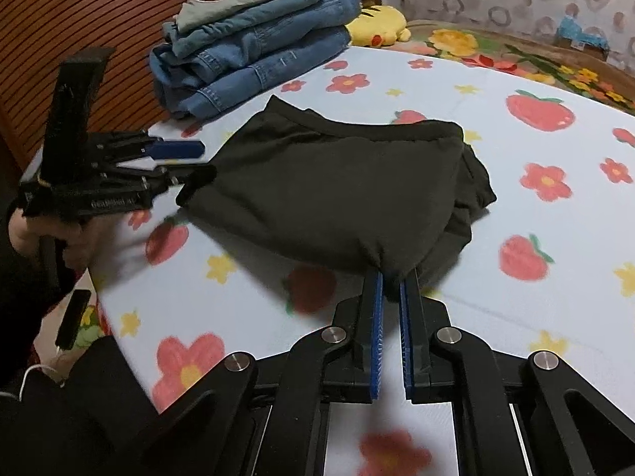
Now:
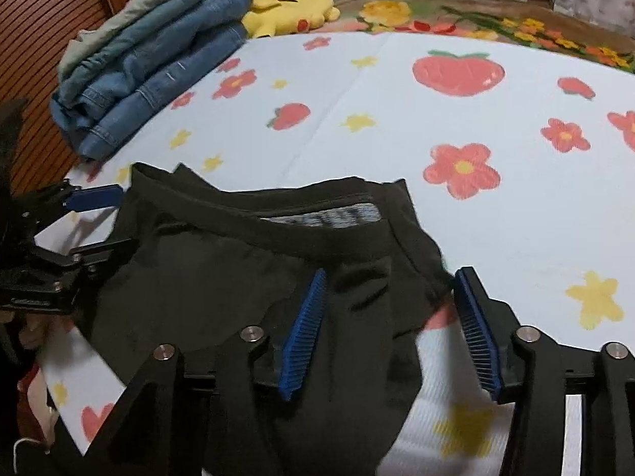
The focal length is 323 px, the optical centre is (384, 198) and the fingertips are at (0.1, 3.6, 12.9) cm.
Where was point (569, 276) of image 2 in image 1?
[615, 263]
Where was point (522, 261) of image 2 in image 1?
[586, 248]
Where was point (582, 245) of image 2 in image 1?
[624, 244]
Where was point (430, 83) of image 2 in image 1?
[520, 116]
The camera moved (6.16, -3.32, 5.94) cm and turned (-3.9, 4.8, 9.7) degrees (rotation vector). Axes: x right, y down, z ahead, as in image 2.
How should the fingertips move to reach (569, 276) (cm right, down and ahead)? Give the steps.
Match in image 1: (615, 263)
Lens distortion: large, but it mostly cancels out here
With the camera's turn undone = (615, 263) rotated by (3.9, -4.8, -9.7) degrees = (580, 203)
Disparity in y = 203 - 276 = -73 px
Pixels from centre = 203 - 198 = 5 px
Depth = (focal length * move down - pixels from centre * move ahead) / disparity = (323 * (-3.32) - 5 * 5.94) / (-73) = (-1072.36 - 29.7) / (-73) = -1102.06 / (-73) = 15.1 cm
Right of the camera: about 10.1 cm
Down from the camera: about 4.3 cm
Offset = (right, down, depth) - fingertips = (10.1, 4.3, 15.1) - (0.1, 3.6, 12.9) = (10.0, 0.7, 2.2) cm
Between the fingers? no
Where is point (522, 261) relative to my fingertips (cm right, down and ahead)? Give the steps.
Match in image 1: (586, 248)
Lens distortion: large, but it mostly cancels out here
With the camera's turn undone = (586, 248) rotated by (3.9, -4.8, -9.7) degrees = (553, 193)
Disparity in y = 193 - 261 = -68 px
Pixels from centre = 193 - 198 = -5 px
Depth = (focal length * move down - pixels from centre * move ahead) / disparity = (323 * (-3.32) - (-5) * 5.94) / (-68) = (-1072.36 - (-29.7)) / (-68) = -1042.66 / (-68) = 15.3 cm
Right of the camera: about 7.1 cm
Down from the camera: about 3.2 cm
Offset = (right, down, depth) - fingertips = (7.1, 3.2, 15.3) - (0.1, 3.6, 12.9) = (7.0, -0.4, 2.4) cm
Between the fingers? no
